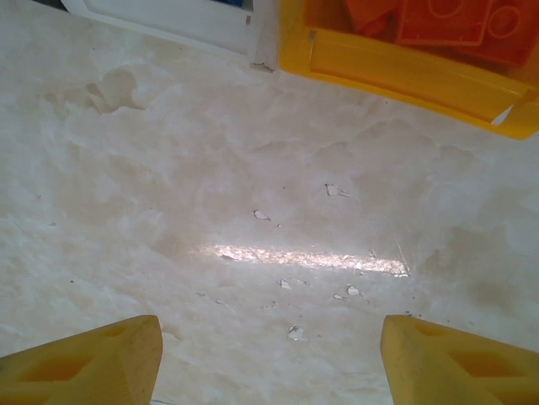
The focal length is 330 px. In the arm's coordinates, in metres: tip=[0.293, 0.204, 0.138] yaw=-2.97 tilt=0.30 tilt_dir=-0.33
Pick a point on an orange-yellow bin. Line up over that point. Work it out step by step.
Orange-yellow bin: at (404, 76)
Going straight down, the gripper lands at: (322, 201)
Offset right in the picture ~ 0.037 m
Offset up in the picture ~ 0.072 m
Picture right, in the arm's axes = (cos(yaw), sin(yaw)) = (cos(-2.97), sin(-2.97)) = (-0.985, -0.171)
Picture up, in the arm's axes = (-sin(yaw), cos(yaw)) = (0.171, -0.985)
Move = offset right * picture right + offset up * picture up = 0.037 * (-0.985, -0.171) + 0.072 * (0.171, -0.985) = (-0.024, -0.077) m
Target = tip + move = (0.293, 0.204) + (-0.024, -0.077) = (0.269, 0.127) m
Distance to move = sqrt((-0.024)**2 + (-0.077)**2) = 0.081 m
Lined up already (within 0.02 m)? 0.081 >= 0.02, so no
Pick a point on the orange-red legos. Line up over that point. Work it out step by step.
Orange-red legos: at (438, 22)
Going straight down, the gripper lands at: (322, 201)
Offset right in the picture ~ 0.046 m
Offset up in the picture ~ 0.091 m
Picture right, in the arm's axes = (cos(yaw), sin(yaw)) = (cos(-2.97), sin(-2.97)) = (-0.985, -0.171)
Picture up, in the arm's axes = (-sin(yaw), cos(yaw)) = (0.171, -0.985)
Move = offset right * picture right + offset up * picture up = 0.046 * (-0.985, -0.171) + 0.091 * (0.171, -0.985) = (-0.030, -0.098) m
Target = tip + move = (0.293, 0.204) + (-0.030, -0.098) = (0.263, 0.106) m
Distance to move = sqrt((-0.030)**2 + (-0.098)**2) = 0.102 m
Lined up already (within 0.02 m)? 0.102 >= 0.02, so no
